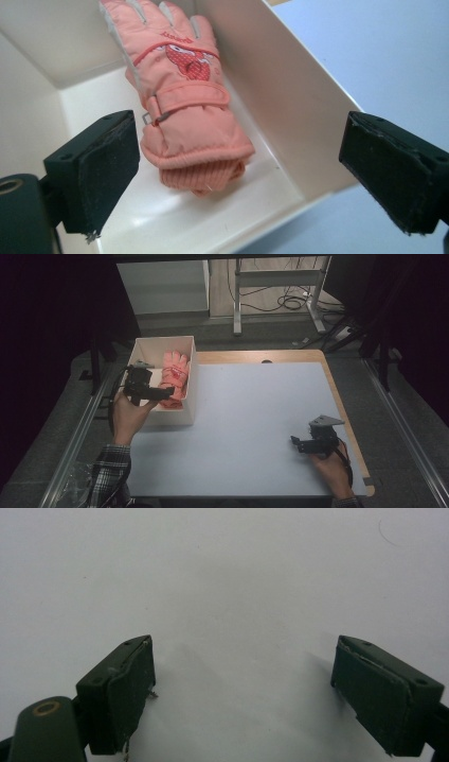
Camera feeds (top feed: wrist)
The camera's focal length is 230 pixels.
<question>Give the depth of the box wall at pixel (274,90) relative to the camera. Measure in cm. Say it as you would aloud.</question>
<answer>twenty-one centimetres</answer>
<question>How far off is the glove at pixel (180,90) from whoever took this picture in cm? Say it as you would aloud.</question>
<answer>eighteen centimetres</answer>
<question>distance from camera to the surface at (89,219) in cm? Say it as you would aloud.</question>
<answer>seven centimetres</answer>
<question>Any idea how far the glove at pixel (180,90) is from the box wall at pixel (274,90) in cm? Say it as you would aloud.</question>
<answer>nine centimetres</answer>
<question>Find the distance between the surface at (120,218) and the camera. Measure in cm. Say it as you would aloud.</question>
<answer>twenty-three centimetres</answer>
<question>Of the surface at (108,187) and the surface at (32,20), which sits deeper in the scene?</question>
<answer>the surface at (32,20)</answer>
